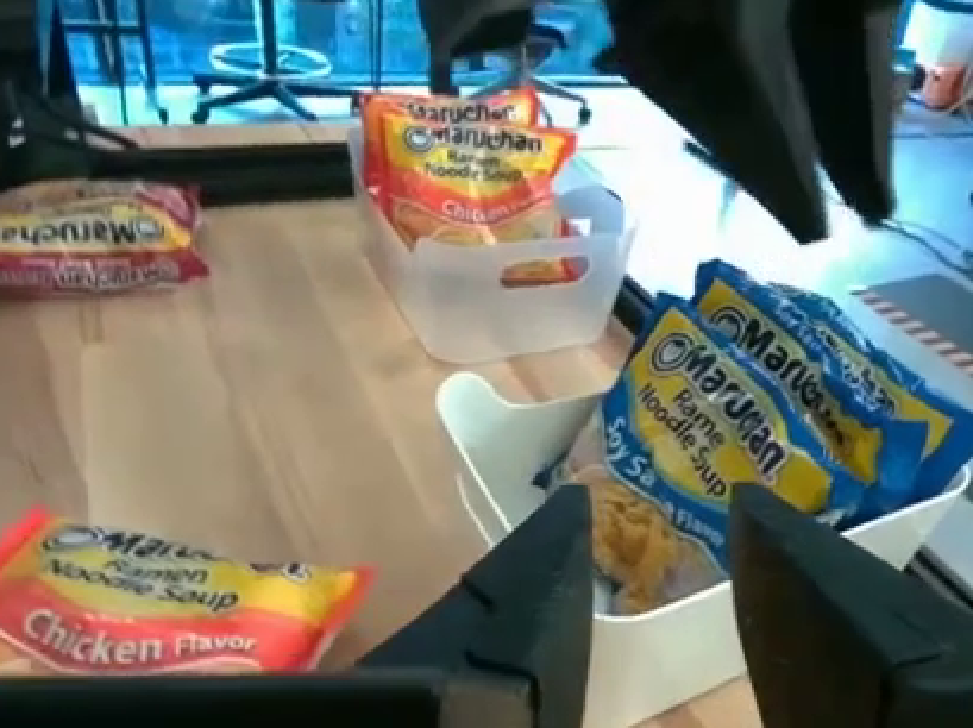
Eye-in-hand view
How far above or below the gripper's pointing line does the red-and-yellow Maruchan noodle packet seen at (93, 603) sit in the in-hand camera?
Down: 0.099 metres
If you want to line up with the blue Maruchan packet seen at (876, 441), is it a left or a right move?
Right
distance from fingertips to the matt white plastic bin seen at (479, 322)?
0.358 metres
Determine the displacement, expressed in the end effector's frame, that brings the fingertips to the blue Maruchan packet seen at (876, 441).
Right: 0.089 metres, down: 0.062 metres, forward: 0.156 metres
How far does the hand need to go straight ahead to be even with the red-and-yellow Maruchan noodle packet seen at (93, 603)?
0.111 metres
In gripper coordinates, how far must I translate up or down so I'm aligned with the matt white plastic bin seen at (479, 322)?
Down: 0.071 metres
